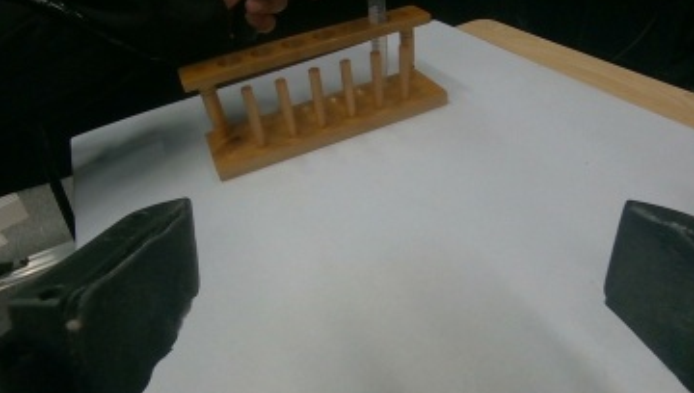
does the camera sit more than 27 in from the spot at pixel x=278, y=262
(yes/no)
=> No
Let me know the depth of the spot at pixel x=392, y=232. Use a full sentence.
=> The camera is separated from the spot at pixel x=392, y=232 by 12.3 in.
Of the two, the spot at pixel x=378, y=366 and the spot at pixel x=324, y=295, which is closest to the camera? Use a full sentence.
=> Between the spot at pixel x=378, y=366 and the spot at pixel x=324, y=295, the one that comes first in depth is the spot at pixel x=378, y=366.
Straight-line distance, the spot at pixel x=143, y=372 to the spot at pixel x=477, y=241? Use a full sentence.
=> The distance of the spot at pixel x=143, y=372 from the spot at pixel x=477, y=241 is about 10.1 in.
